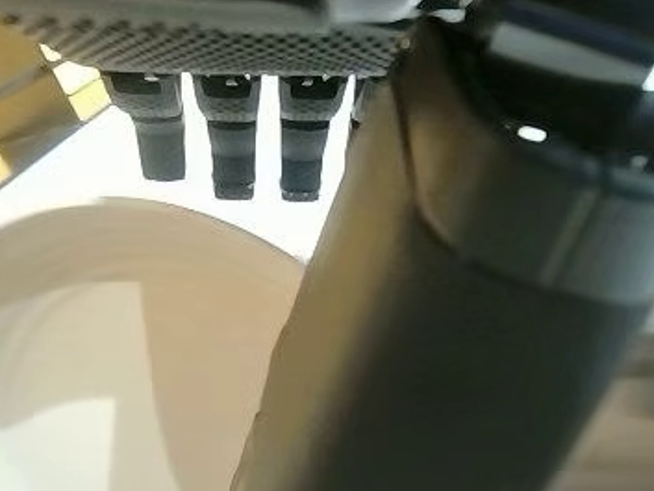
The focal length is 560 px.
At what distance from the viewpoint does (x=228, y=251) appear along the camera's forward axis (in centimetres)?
16.4

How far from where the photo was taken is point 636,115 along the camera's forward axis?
5.9cm

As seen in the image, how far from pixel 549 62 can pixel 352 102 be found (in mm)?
71

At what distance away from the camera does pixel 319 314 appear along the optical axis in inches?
2.82

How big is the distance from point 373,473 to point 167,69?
0.211 feet

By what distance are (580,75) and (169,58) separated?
53 mm

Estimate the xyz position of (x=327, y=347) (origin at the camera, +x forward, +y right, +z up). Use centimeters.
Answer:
(7.0, 0.0, -1.3)

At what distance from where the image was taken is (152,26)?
0.217 ft

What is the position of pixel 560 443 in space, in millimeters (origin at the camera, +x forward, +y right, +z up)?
(68, 27, -23)

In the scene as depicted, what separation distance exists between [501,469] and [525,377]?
0.01 m

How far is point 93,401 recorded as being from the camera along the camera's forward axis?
0.636 feet

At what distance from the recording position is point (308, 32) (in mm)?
68

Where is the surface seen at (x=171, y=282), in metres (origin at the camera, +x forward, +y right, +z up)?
(0.176, -0.050, -0.012)

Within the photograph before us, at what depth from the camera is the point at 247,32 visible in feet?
0.23

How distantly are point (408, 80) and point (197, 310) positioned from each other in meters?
0.14

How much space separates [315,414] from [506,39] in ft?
0.16

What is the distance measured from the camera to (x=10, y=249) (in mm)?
168

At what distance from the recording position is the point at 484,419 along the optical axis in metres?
0.07
